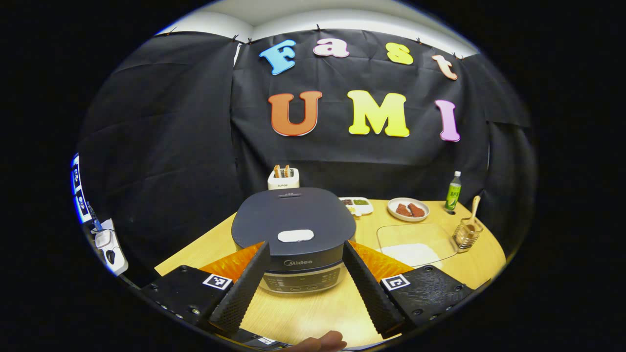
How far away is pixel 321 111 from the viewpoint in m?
0.72

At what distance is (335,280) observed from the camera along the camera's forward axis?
21.4 cm

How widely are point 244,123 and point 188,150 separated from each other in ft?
1.21

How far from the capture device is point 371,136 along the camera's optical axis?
0.71 meters

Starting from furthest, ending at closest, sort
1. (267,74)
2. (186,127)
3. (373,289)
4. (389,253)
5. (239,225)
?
(267,74)
(186,127)
(389,253)
(239,225)
(373,289)

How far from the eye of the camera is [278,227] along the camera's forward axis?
0.22 m

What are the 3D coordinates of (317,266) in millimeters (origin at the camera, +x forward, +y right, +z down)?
(182, 8, 135)

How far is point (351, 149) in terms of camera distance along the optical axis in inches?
29.63

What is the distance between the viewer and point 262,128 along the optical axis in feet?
2.61

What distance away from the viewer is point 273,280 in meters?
0.19

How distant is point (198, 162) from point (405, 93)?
1173 millimetres

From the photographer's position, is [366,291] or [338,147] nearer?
[366,291]

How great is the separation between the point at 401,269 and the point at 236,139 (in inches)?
38.67

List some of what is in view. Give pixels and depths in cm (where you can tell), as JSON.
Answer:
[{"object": "bench", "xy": [313, 308]}, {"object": "rice cooker", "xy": [293, 234], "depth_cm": 20.7}, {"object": "plate", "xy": [394, 207], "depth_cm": 58.0}, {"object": "green bottle", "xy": [453, 191]}, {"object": "white toaster", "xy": [283, 182], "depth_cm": 53.9}, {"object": "holder", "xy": [467, 233]}]

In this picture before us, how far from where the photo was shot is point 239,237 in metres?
0.20

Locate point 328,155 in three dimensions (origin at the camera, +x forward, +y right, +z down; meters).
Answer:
(0.780, 0.087, -0.135)

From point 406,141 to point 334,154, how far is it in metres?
0.39

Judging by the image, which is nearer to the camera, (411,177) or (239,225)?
(239,225)
